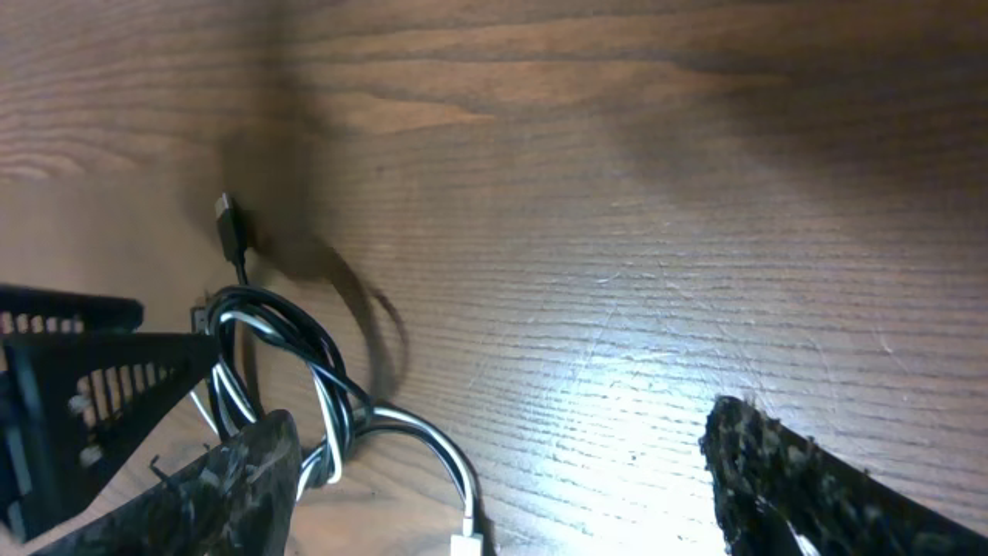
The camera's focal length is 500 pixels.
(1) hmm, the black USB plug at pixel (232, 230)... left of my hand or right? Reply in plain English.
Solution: To line up with the black USB plug at pixel (232, 230), the gripper must shift left.
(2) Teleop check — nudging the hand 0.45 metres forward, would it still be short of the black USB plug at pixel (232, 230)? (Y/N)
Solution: N
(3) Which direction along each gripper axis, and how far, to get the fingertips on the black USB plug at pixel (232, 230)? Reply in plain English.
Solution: The hand-frame displacement from the fingertips to the black USB plug at pixel (232, 230) is 0.146 metres to the left, 0.022 metres down and 0.193 metres forward.
